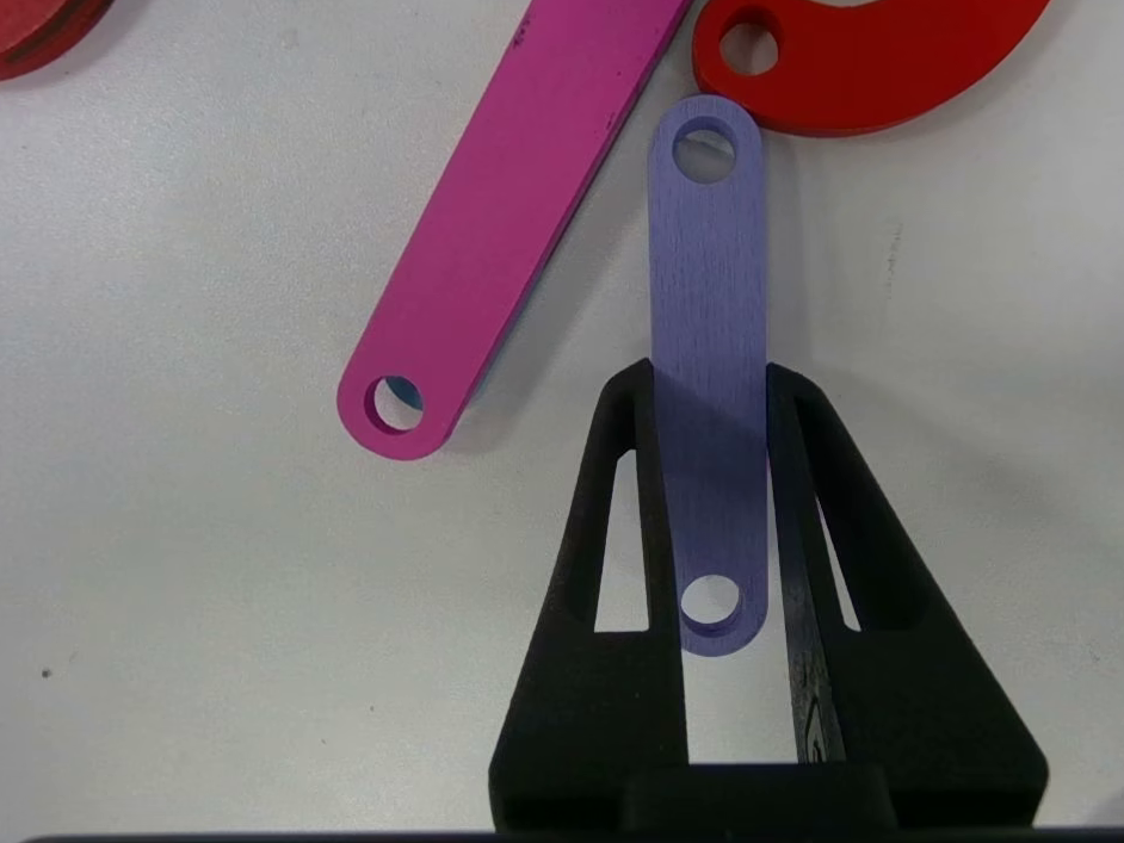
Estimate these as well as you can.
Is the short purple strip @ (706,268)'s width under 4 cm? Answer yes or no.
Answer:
Yes
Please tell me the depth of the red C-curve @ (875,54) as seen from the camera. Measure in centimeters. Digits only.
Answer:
11.8
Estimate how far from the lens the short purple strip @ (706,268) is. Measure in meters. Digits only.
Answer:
0.113
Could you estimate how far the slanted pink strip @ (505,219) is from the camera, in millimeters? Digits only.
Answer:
122
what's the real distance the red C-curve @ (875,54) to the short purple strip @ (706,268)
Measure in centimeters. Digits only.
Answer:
4.3
